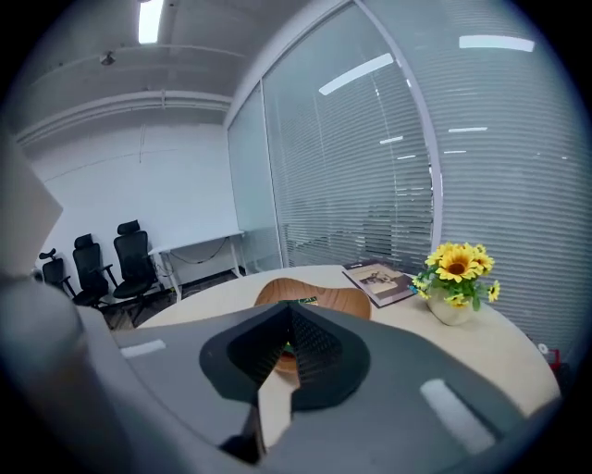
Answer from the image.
measured distance the tray near (348, 301) to the spot at pixel (218, 178):
2223 mm
farthest of the spot at pixel (178, 266) and the spot at pixel (218, 178):
the spot at pixel (218, 178)
estimated 3D distance, the spot at pixel (351, 285) to the spot at pixel (185, 232):
2110 mm
distance from camera to the tray near (348, 301):
278 mm
lens-to-spot at pixel (185, 232) distance:
1666 mm
measured depth of the spot at pixel (260, 283):
523 mm
the spot at pixel (351, 285) depth estimate:
441 mm
